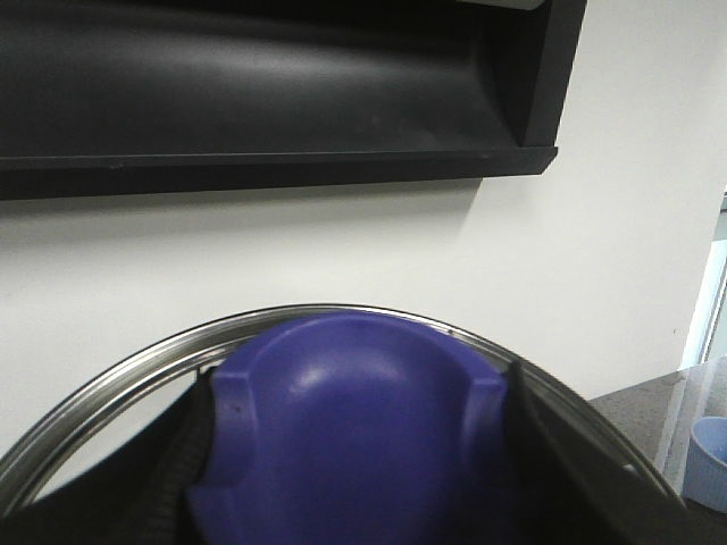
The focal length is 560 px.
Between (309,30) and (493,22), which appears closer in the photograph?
(309,30)

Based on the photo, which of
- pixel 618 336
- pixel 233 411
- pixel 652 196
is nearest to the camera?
pixel 233 411

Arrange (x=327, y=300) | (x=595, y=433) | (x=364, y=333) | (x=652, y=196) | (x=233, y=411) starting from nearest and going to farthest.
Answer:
(x=233, y=411), (x=364, y=333), (x=595, y=433), (x=327, y=300), (x=652, y=196)

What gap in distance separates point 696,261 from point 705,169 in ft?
0.421

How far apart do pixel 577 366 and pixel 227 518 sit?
26.10 inches

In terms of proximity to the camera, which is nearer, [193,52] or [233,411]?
[233,411]

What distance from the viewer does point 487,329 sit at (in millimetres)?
581

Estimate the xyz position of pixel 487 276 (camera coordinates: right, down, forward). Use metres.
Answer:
(0.123, 0.026, 0.558)

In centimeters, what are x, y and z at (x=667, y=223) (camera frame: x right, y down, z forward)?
(36.5, -3.2, 68.1)

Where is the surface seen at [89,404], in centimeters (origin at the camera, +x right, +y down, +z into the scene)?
(-7.5, 4.2, 15.5)

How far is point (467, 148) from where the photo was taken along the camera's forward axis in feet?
1.380

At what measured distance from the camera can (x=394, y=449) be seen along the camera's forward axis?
0.342 ft

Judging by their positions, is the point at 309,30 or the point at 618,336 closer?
the point at 309,30

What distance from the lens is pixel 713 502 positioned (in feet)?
1.521

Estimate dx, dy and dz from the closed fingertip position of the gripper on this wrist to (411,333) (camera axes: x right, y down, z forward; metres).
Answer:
(0.010, -0.016, 0.000)

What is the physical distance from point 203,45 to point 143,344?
208 mm

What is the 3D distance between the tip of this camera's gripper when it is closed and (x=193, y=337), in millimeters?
81

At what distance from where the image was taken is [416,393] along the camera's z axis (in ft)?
0.363

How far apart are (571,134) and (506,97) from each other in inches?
5.68

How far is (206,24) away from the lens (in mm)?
344

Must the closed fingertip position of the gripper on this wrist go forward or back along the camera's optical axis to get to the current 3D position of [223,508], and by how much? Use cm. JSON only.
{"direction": "back", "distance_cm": 3.4}

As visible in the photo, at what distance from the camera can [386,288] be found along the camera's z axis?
498 millimetres

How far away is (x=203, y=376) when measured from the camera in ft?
0.309

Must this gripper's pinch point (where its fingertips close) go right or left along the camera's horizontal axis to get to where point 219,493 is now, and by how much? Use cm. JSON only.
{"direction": "left", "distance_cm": 2.1}

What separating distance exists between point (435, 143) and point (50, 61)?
0.803ft

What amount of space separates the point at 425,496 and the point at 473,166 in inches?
13.58

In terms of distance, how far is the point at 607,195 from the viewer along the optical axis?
609 mm
